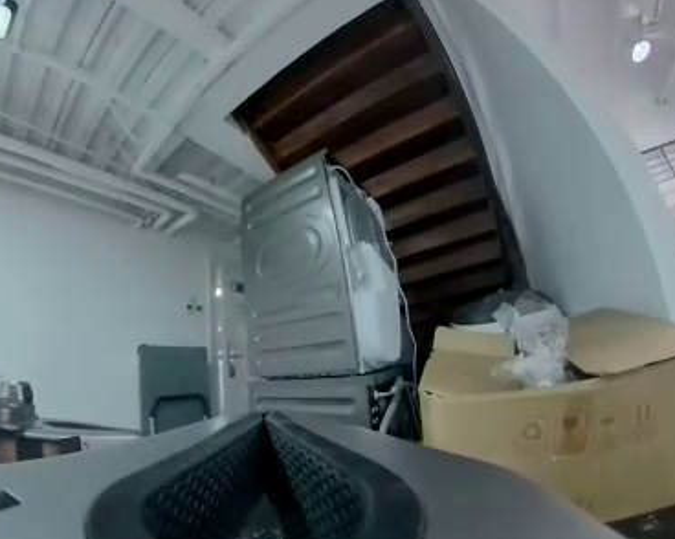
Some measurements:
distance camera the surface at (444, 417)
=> Approx. 0.44 metres
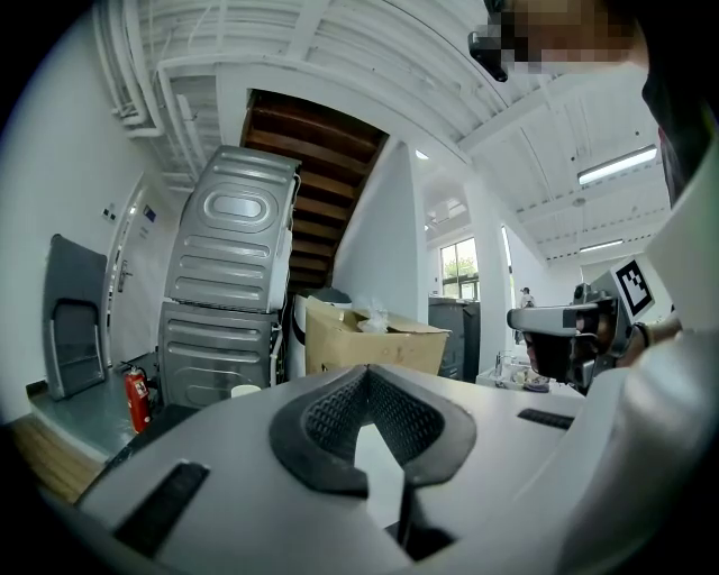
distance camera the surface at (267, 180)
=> Approx. 0.72 metres
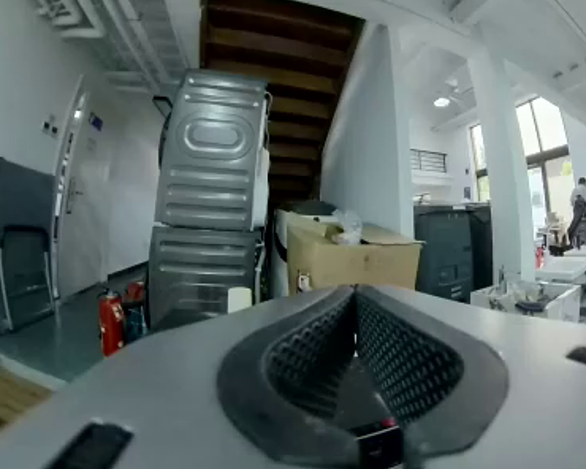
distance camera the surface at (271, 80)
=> Approx. 1.79 metres
